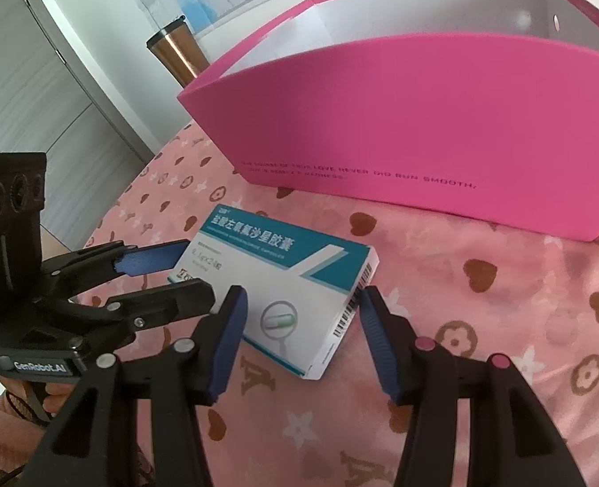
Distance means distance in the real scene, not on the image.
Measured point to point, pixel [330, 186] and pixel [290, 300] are 9.3 centimetres apart.
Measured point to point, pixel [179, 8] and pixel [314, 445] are 73.7 centimetres apart.
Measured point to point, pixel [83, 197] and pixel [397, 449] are 152.0 centimetres apart.
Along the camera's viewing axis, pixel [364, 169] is 15.0 centimetres out.
